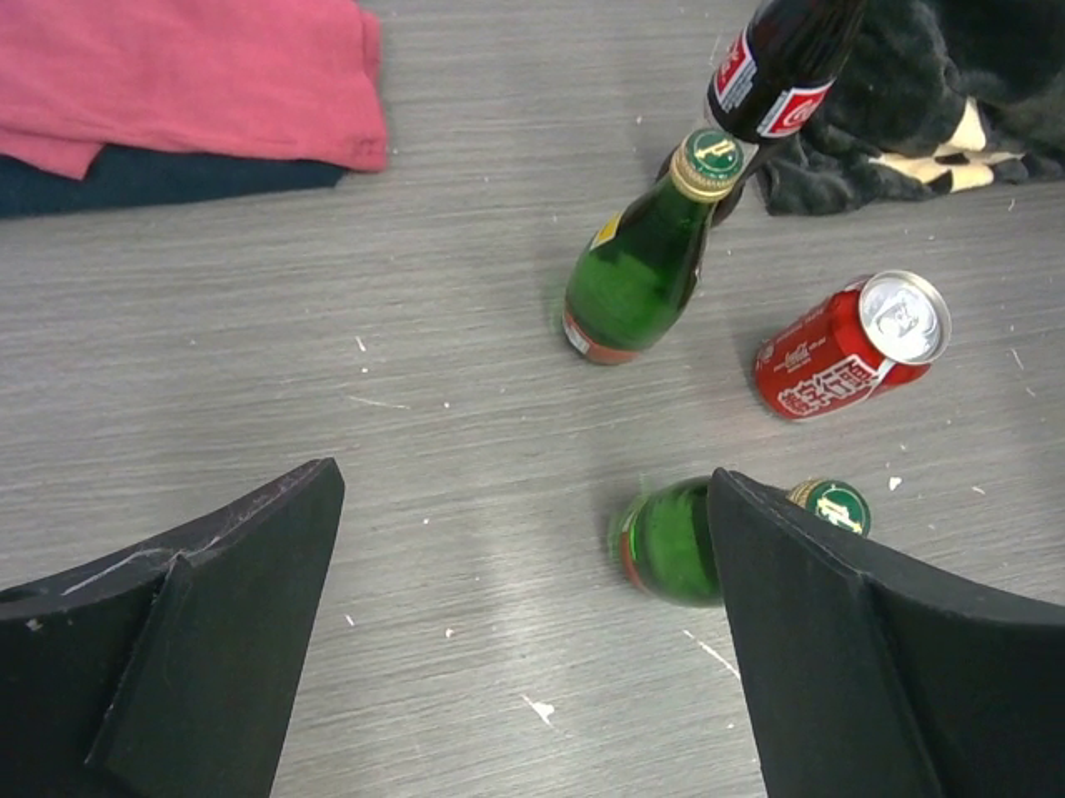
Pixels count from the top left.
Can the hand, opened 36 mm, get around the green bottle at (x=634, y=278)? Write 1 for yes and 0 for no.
0
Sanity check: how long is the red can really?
117 mm.
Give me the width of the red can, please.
59 mm.
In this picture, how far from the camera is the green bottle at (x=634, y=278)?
335 mm.
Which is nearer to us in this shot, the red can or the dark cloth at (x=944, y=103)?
The red can.
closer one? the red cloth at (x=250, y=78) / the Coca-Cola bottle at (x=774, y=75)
The Coca-Cola bottle.
